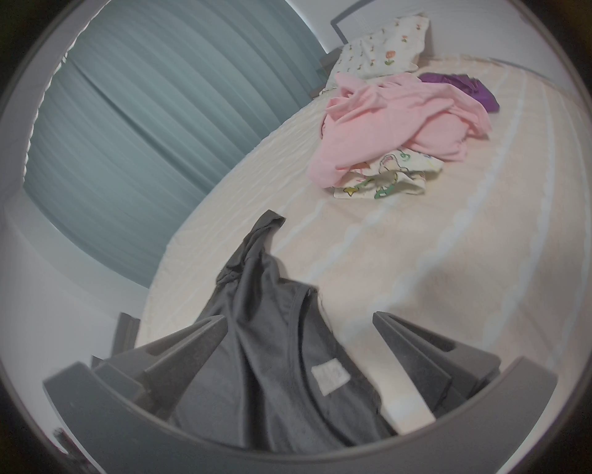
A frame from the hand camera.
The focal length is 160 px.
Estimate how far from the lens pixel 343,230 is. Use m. 0.183 meters.
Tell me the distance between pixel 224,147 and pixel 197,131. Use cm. 26.1 centimeters.
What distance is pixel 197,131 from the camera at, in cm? 100.0 centimeters.
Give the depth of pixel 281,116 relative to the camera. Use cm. 115.1 centimeters.
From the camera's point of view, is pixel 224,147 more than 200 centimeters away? No.
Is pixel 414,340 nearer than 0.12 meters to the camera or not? Yes.
